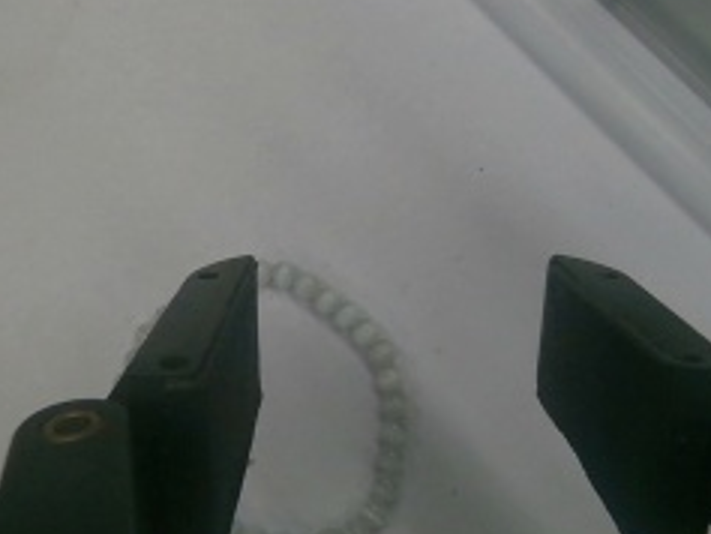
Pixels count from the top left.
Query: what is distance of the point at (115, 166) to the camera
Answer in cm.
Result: ~15.3 centimeters
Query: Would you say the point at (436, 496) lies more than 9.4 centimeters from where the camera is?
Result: yes
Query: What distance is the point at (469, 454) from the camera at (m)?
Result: ~0.143 meters
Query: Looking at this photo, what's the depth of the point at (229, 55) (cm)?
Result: ~16.3 centimeters
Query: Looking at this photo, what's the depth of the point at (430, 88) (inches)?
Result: ~6.4 inches
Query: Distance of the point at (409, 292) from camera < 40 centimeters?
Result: yes
